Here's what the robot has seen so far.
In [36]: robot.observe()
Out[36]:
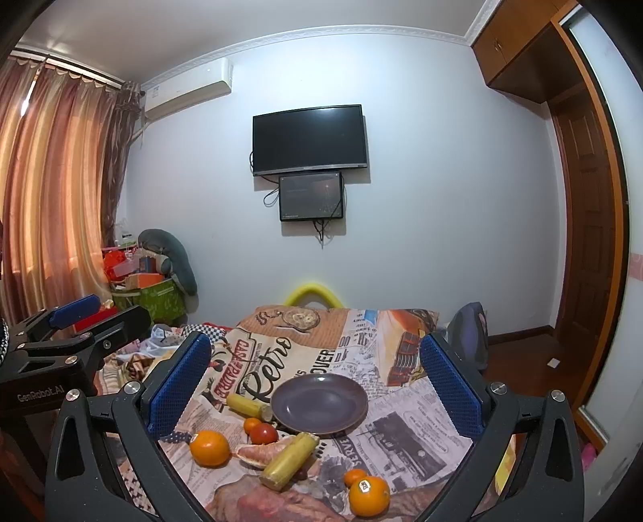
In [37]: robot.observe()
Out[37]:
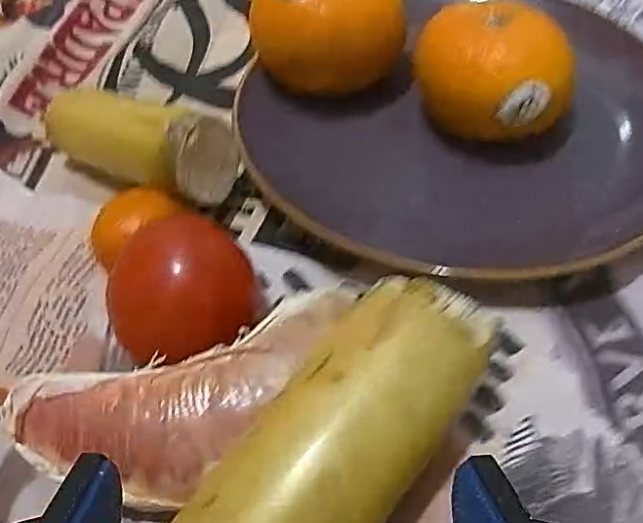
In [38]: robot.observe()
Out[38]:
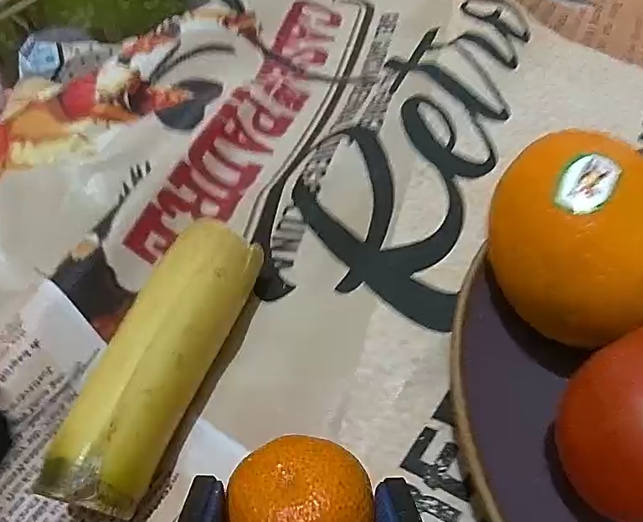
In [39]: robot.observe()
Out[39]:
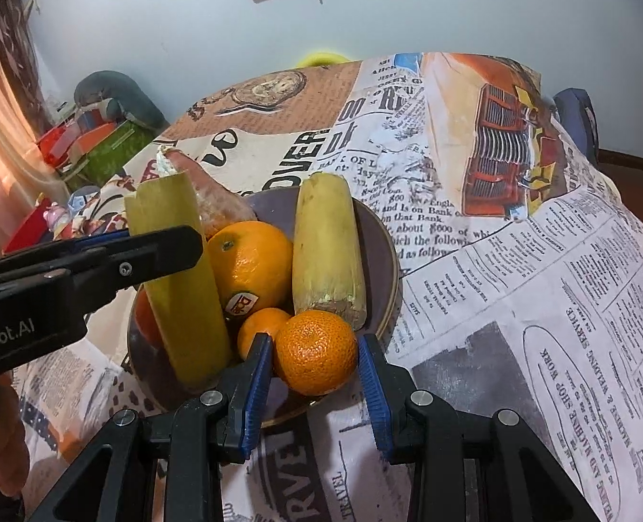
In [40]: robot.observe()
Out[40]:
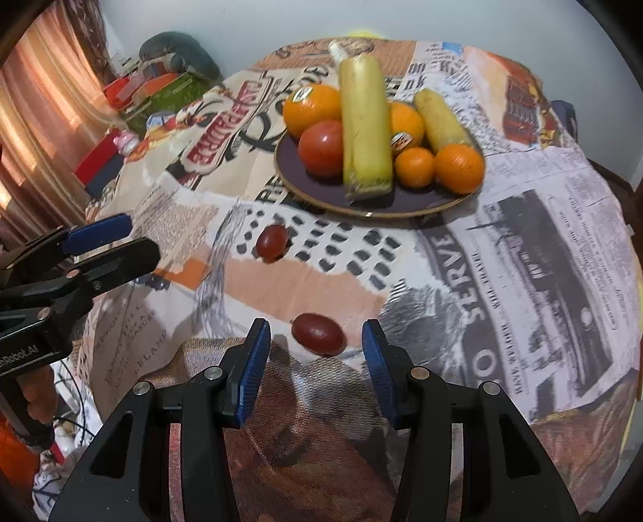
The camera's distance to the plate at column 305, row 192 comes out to 0.18 meters.
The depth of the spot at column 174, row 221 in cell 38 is 0.22 meters.
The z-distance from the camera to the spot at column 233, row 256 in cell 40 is 0.18 meters.
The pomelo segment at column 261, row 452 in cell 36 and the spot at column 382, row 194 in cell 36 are 1.48 meters apart.
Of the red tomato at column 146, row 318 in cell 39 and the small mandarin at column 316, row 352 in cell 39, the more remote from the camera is the red tomato.
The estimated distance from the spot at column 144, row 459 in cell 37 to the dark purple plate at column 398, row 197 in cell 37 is 0.13 meters.
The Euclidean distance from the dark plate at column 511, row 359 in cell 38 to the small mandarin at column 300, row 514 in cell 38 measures 0.08 meters.
